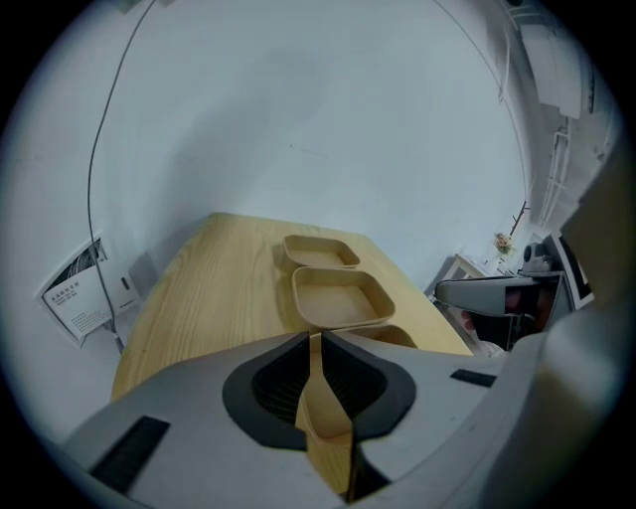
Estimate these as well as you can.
Prompt: From where the camera stands, is the surface at 268,294 or the surface at 430,232 closer? Answer in JSON.
Response: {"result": "surface at 268,294"}

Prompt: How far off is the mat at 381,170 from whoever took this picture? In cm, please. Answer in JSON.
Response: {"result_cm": null}

Prompt: Would you say the surface at 199,296 sits under 32 cm away from the camera? Answer in JSON.
Response: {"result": true}

